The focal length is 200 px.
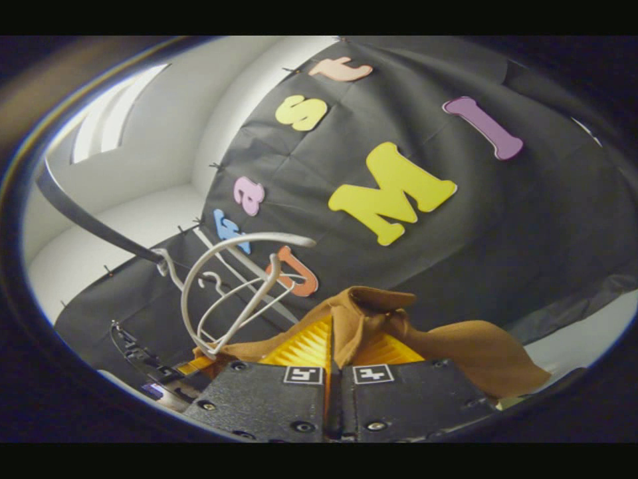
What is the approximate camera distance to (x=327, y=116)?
0.511m

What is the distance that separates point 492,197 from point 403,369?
0.569 m

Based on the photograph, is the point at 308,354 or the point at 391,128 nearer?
the point at 308,354

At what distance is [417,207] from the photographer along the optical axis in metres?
0.534

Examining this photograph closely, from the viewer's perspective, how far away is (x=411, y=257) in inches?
24.97

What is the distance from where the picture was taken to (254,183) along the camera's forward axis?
796 millimetres

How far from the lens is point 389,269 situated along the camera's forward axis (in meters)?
0.689

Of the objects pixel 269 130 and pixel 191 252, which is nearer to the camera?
pixel 269 130

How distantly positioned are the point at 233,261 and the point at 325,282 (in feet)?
1.715

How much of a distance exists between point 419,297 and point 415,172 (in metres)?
0.513

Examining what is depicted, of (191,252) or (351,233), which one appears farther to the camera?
(191,252)

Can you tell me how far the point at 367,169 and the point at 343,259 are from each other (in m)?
0.385

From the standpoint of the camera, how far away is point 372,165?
52.9 cm

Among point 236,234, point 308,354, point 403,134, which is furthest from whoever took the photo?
point 236,234

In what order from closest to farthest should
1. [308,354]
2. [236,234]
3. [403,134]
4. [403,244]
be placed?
[308,354]
[403,134]
[403,244]
[236,234]

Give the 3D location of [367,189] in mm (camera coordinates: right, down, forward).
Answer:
(144, -172, 581)

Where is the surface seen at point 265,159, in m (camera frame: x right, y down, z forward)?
(-0.222, -0.367, 0.731)

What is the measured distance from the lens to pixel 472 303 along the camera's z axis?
571mm

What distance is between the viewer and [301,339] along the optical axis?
102 millimetres

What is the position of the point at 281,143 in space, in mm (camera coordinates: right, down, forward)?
(-148, -410, 658)

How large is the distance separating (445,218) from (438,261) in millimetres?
181

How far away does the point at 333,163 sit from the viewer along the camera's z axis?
1.931 ft

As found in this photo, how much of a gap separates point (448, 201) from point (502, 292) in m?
0.500
